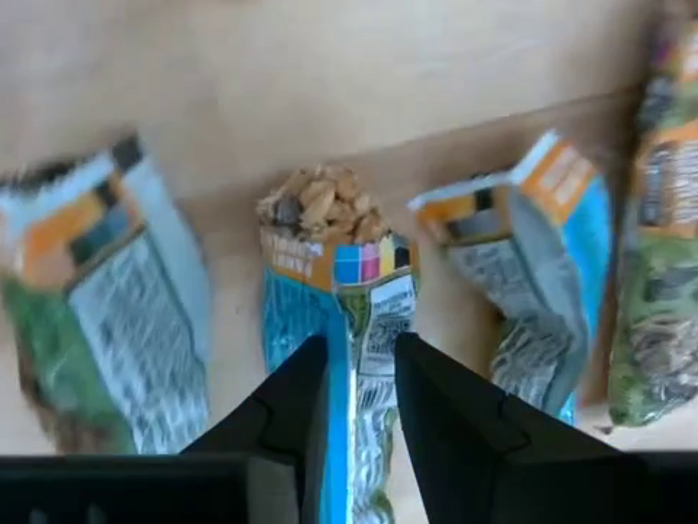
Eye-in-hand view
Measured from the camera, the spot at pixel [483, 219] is 11.2 centimetres away.
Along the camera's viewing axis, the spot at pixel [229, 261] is 11.4 centimetres out.
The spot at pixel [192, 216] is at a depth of 10.6 centimetres.
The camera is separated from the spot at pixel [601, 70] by 11.4 centimetres.
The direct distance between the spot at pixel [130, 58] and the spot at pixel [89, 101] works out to 1.2 centimetres.
